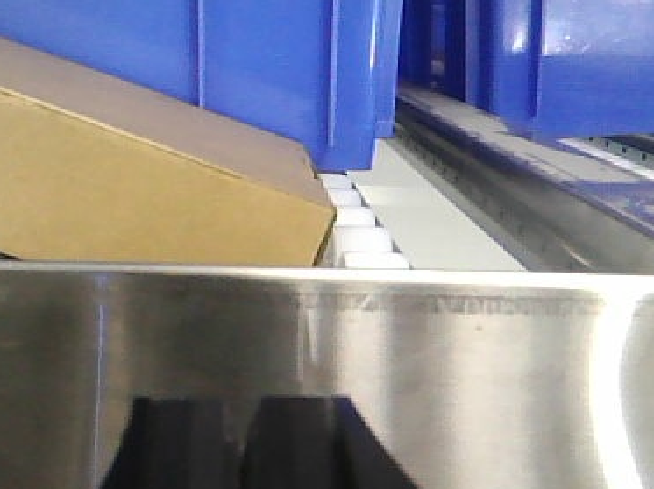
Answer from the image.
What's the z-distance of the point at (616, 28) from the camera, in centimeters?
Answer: Its depth is about 59.3 centimeters.
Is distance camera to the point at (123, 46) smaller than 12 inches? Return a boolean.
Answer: false
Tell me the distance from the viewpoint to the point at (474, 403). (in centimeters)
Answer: The point at (474, 403) sits about 21.6 centimeters away.
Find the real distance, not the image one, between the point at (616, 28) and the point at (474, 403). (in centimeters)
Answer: About 44.5 centimeters apart.
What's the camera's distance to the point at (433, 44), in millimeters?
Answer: It's 722 millimeters away.
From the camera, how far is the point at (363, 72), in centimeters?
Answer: The camera is 42.6 centimeters from the point at (363, 72).
